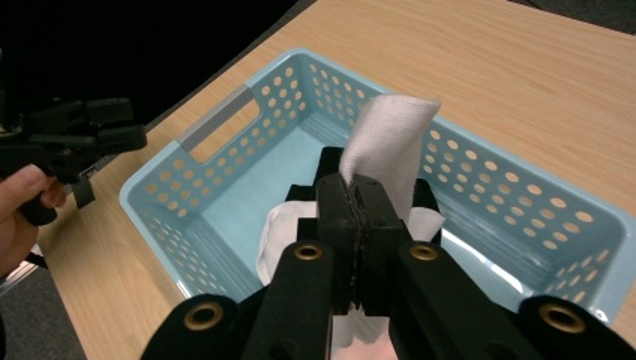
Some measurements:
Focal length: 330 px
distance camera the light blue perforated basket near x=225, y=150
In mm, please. 312 mm
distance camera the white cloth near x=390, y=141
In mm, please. 117 mm
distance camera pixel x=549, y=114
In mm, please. 314 mm
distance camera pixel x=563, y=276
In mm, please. 216 mm
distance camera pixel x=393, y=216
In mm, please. 81 mm
